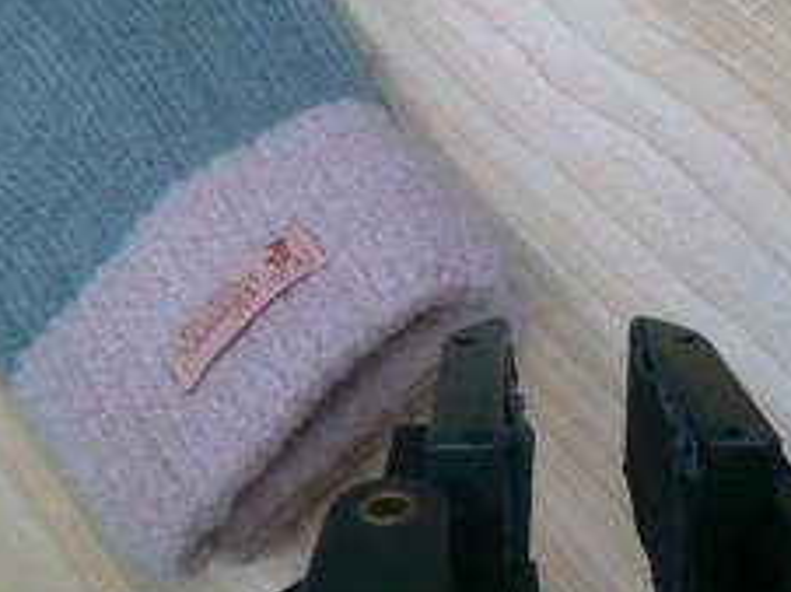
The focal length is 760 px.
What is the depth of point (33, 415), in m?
0.13
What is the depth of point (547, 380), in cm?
15.9
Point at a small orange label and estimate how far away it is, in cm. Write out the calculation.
Location: (281, 264)
Opposite edges: (171, 369), (308, 239)
Size in pixels = sqrt((308 - 171)**2 + (369 - 239)**2) = 189 px
Actual size ~ 3.1 cm
Depth = focal length * actual size / size in pixels = 760 * 3.1 / 189 = 12.5 cm
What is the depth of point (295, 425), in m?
0.12
